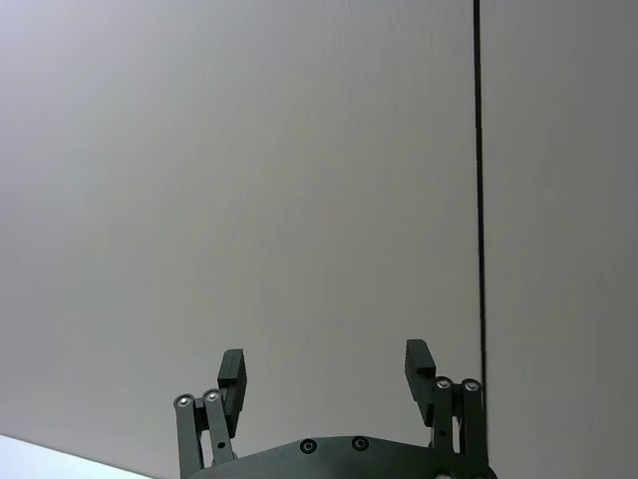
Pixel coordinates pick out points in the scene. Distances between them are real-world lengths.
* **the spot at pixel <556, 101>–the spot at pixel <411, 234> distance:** 14 cm.
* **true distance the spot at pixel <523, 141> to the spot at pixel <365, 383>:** 25 cm.
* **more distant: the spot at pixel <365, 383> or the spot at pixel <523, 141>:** The spot at pixel <365, 383>.
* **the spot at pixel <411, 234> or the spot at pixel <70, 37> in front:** The spot at pixel <411, 234>.
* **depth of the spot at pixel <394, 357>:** 36 cm.
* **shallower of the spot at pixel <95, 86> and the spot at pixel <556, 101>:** The spot at pixel <556, 101>.
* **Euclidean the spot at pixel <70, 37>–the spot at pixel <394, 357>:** 47 cm.
